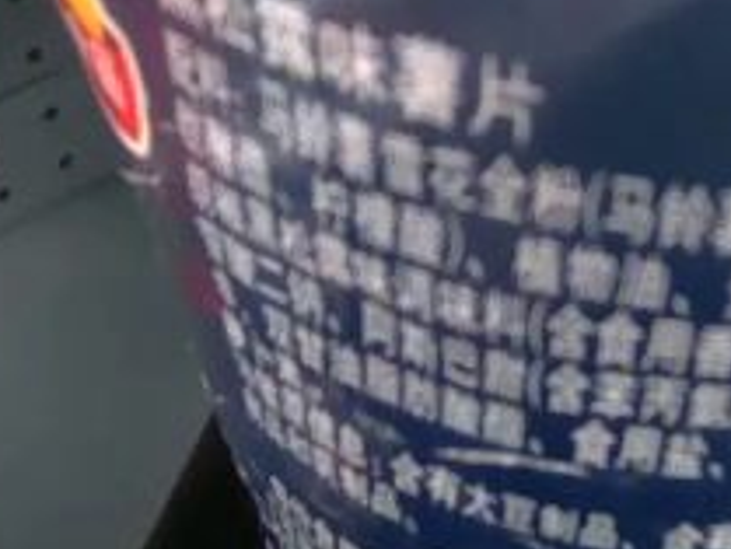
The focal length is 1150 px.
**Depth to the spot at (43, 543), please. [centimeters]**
roughly 33.1 centimeters

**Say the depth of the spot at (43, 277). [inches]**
roughly 15.2 inches

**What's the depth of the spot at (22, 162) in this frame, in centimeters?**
roughly 38.1 centimeters

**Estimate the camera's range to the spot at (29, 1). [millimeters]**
roughly 347 millimeters

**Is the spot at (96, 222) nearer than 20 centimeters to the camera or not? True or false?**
false

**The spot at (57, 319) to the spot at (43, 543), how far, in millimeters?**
roughly 78 millimeters

